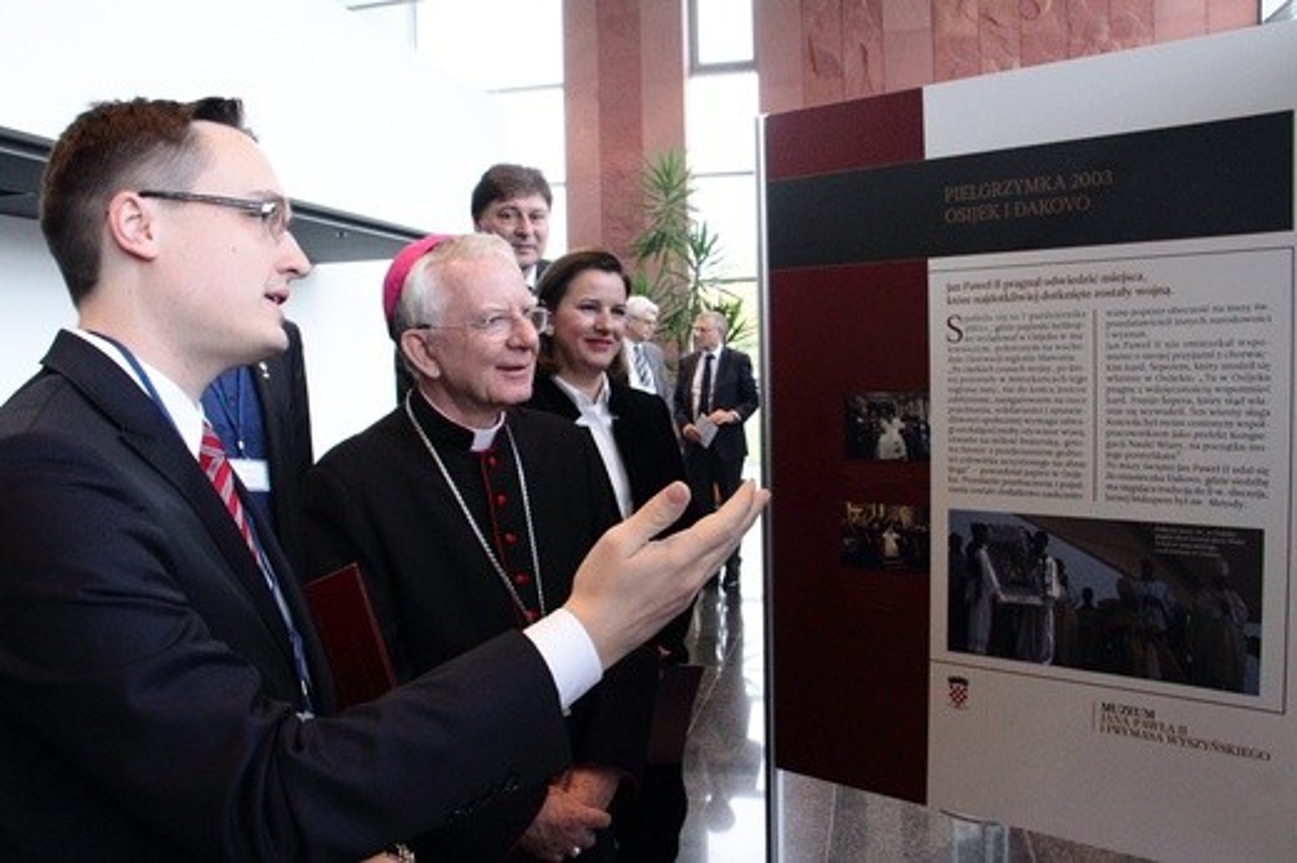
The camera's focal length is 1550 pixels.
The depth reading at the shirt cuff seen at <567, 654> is 1.31 m.
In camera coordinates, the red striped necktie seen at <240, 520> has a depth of 1.44 m.
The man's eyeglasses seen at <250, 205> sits 1.42 m from the camera.
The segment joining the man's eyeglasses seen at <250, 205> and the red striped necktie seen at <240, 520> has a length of 0.29 m.
